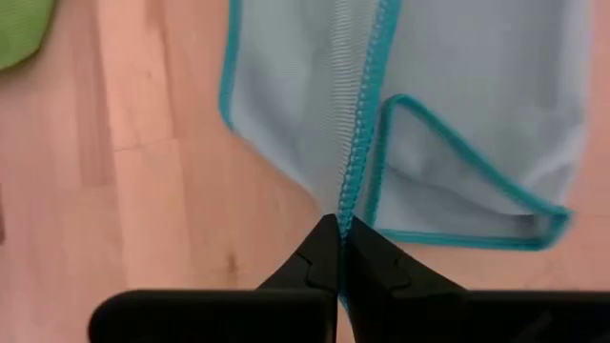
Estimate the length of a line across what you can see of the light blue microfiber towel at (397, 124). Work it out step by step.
Physical span ≈ 18.0 cm
Endpoints: (227, 124), (583, 124)
Span in the image = 583 - 227 = 356 px
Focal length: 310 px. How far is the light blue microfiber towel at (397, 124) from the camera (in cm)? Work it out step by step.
Depth = focal length × physical span / span in the image = 310 × 18.0 / 356 = 15.7 cm
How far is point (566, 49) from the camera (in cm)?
14.4
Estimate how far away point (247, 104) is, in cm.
17.9
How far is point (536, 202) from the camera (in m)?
0.143
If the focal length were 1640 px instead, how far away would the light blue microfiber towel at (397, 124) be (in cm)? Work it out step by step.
Depth = focal length × physical span / span in the image = 1640 × 18.0 / 356 = 82.9 cm
